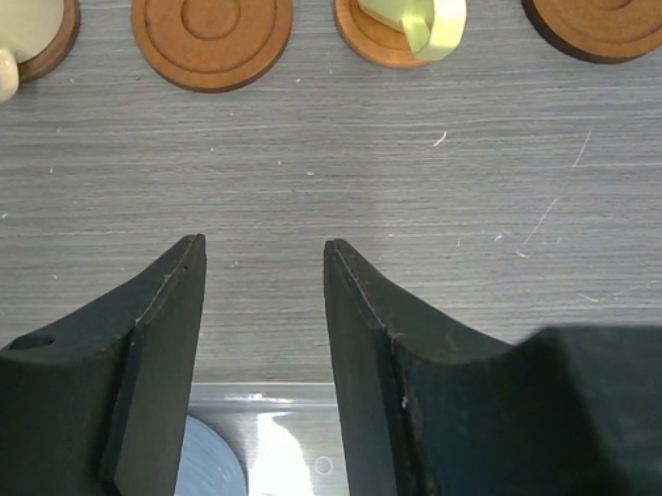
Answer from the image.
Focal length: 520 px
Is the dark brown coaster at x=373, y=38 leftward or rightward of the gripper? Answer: right
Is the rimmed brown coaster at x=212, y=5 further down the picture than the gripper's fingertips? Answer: no
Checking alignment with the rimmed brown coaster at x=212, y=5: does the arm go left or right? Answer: left
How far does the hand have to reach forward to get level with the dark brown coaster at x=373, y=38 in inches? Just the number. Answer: 8.4
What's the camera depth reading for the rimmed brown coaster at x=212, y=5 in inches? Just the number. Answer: 13.8
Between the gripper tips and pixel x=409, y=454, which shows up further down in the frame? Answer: pixel x=409, y=454
